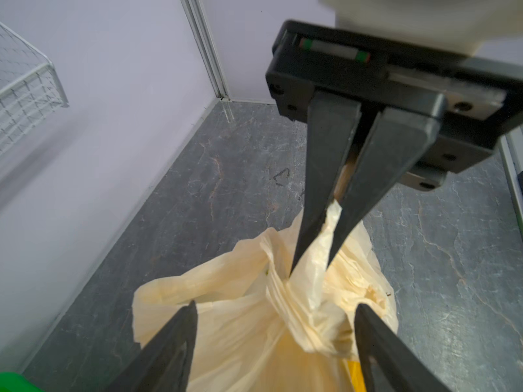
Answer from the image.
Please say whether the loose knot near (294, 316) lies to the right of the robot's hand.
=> yes
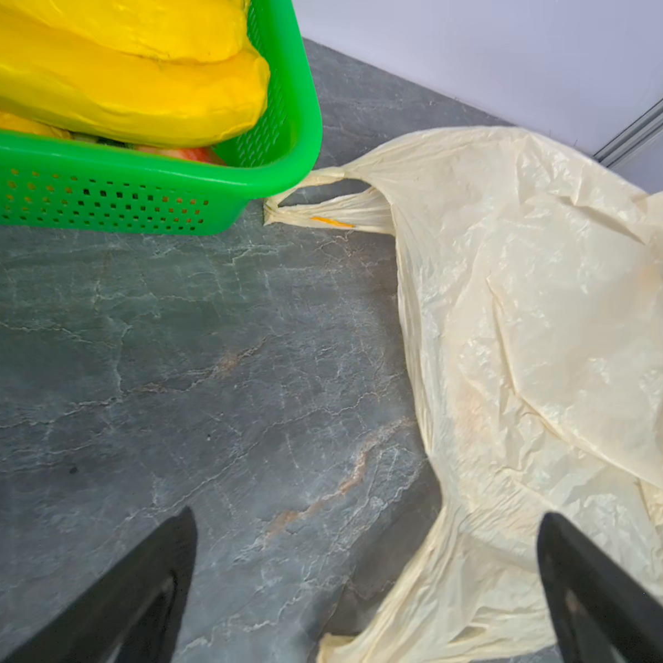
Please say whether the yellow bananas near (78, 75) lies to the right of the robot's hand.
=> no
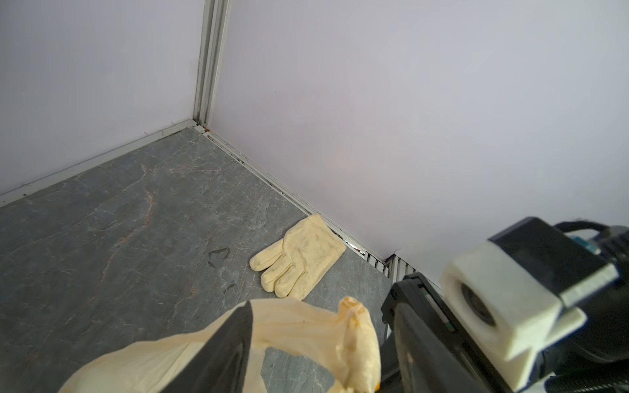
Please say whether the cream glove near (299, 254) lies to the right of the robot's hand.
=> no
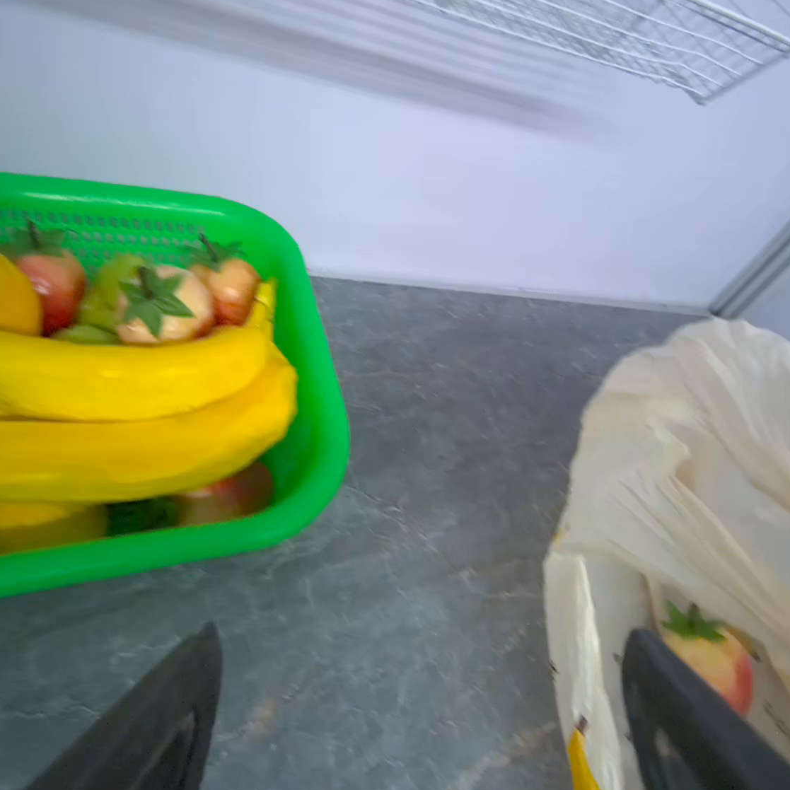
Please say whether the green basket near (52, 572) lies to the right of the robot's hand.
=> no
